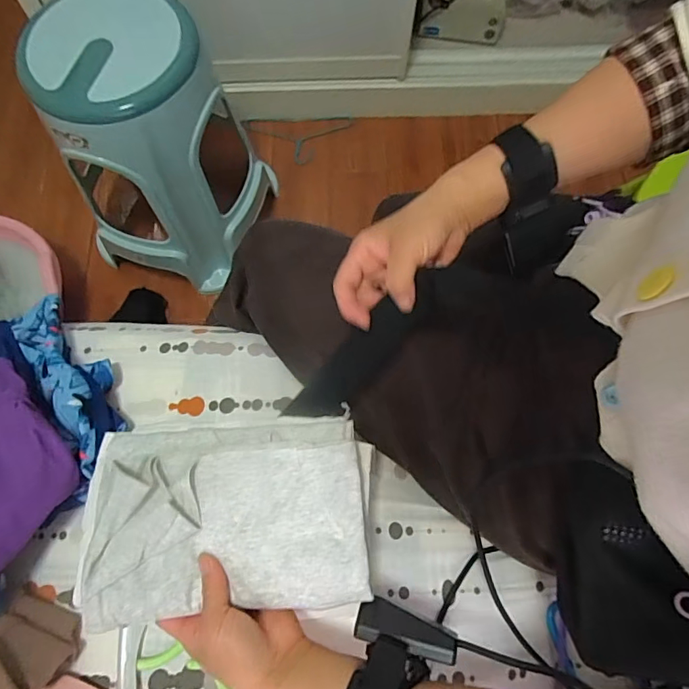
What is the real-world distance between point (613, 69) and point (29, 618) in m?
0.600

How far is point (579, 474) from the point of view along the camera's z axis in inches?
11.13

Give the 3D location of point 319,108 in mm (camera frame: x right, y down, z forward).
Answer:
(-69, -634, 1282)

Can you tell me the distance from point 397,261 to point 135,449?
0.834 ft

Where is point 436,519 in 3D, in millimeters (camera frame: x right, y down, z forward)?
(85, 163, 434)

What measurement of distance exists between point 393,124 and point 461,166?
1.093 meters

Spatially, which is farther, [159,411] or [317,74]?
[317,74]

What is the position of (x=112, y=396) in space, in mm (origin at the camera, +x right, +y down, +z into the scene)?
(-234, 52, 461)

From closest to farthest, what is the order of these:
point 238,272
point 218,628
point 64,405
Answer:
point 218,628
point 64,405
point 238,272

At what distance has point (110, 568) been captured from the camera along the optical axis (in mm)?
320

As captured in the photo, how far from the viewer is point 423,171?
4.230 feet

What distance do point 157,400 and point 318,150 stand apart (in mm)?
1014

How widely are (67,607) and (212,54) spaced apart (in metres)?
1.173

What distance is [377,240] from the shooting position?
35.3 cm

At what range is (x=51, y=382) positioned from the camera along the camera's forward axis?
41.9 cm

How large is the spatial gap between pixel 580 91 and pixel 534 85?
3.649 feet

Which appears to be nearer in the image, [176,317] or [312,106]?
[176,317]

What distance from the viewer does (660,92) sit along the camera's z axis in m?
0.316

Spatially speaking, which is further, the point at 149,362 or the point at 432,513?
the point at 149,362

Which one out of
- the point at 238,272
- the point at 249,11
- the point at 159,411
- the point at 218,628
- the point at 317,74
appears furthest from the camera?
the point at 317,74

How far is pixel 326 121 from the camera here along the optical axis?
1310 mm

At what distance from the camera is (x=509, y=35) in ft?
4.300

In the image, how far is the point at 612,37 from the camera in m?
1.323
